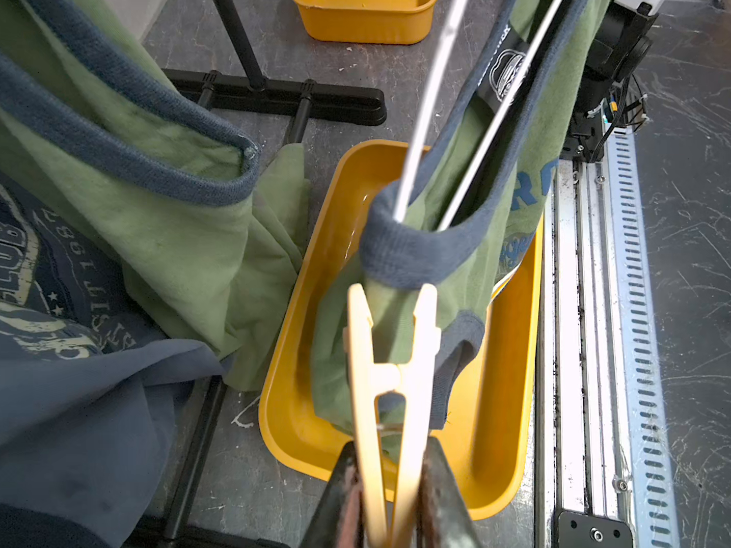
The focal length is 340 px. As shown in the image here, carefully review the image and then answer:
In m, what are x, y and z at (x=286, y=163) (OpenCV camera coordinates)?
(-0.103, -0.140, 0.468)

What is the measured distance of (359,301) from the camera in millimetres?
87

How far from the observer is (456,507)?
0.208 feet

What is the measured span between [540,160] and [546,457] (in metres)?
0.298

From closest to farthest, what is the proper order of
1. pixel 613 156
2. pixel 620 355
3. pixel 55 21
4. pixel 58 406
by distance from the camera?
1. pixel 55 21
2. pixel 58 406
3. pixel 620 355
4. pixel 613 156

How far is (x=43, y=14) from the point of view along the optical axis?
119 mm

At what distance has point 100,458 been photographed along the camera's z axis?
0.174 m

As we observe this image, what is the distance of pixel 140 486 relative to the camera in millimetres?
188

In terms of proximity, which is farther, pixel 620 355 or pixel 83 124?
pixel 620 355

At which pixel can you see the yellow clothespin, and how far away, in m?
(392, 370), 0.081 m

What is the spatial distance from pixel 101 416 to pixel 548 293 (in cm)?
42.8

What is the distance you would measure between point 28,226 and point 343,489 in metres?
0.360

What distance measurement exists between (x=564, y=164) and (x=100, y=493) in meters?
0.560

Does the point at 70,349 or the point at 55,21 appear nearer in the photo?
the point at 55,21

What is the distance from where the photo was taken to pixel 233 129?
0.176 m

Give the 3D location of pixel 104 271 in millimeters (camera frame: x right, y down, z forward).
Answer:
(-249, -3, 350)

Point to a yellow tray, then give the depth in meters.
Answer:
(501, 400), 0.345 meters

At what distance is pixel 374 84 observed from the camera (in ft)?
1.837

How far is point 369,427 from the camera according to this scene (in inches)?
3.04
